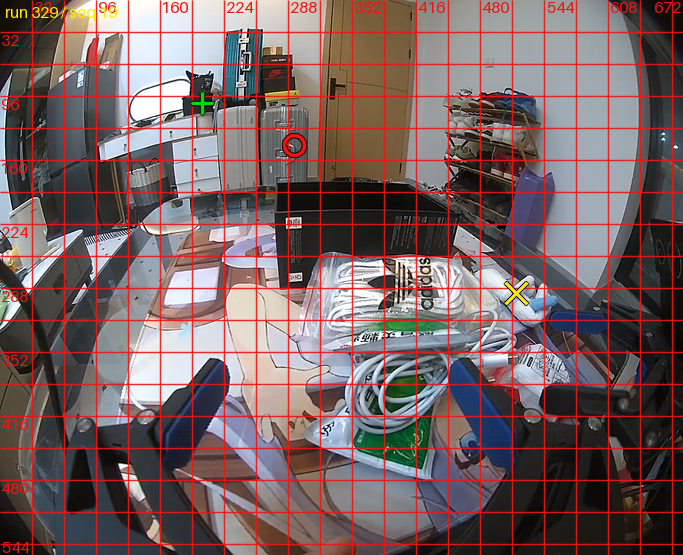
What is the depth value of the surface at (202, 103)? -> about 4.4 feet
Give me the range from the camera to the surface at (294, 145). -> about 5.4 feet
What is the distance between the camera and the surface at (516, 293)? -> about 0.7 feet
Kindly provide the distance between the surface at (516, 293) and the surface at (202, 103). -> about 6.7 feet
